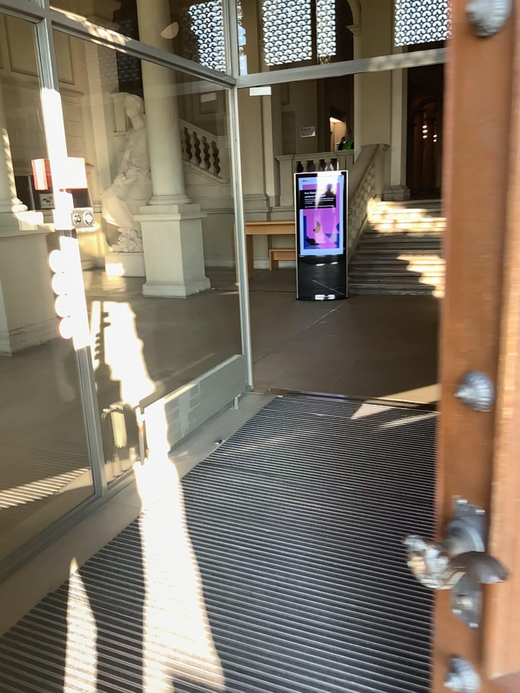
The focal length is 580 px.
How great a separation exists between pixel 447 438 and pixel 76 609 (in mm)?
1857

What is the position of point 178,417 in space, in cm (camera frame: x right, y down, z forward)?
(-50, 49, 362)

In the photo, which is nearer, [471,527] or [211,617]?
[471,527]

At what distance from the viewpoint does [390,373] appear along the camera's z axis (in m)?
4.83

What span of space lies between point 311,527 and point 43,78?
236cm

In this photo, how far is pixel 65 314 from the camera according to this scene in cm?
279

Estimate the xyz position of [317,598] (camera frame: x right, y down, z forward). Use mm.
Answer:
(224, 1003, 2229)

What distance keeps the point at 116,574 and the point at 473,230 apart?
2.15 meters

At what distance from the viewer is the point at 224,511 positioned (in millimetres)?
2877

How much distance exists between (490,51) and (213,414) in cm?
352

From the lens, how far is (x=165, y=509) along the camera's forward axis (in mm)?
2906

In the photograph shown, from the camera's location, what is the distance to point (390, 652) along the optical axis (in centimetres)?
195

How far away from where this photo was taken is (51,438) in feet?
12.6

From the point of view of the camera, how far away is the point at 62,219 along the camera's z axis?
106 inches

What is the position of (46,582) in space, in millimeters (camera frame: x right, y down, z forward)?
(-878, 1003, 2379)

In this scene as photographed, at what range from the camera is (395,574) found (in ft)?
7.69

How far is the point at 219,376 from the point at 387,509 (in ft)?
5.27

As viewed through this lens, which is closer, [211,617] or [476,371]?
[476,371]

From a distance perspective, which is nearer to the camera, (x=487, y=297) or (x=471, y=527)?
(x=487, y=297)

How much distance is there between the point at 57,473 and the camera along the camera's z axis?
3.37 meters

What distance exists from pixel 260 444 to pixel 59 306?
1541mm

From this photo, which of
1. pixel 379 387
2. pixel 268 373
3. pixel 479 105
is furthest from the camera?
pixel 268 373

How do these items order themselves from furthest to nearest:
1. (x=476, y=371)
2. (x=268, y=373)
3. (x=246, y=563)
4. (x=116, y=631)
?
1. (x=268, y=373)
2. (x=246, y=563)
3. (x=116, y=631)
4. (x=476, y=371)
